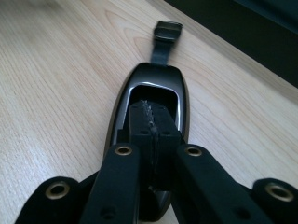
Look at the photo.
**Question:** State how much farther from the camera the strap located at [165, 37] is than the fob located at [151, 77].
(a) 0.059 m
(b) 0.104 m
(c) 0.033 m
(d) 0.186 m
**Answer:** c

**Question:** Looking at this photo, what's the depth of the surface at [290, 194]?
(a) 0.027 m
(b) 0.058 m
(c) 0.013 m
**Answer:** b

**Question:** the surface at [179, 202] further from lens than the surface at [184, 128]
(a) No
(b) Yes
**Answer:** a

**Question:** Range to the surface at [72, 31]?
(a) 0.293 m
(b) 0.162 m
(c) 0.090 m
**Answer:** b

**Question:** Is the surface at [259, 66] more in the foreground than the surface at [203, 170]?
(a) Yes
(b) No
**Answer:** b

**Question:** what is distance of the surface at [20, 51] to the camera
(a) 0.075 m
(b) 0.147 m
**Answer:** b

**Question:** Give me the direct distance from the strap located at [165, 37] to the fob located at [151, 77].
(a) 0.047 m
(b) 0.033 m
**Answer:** a

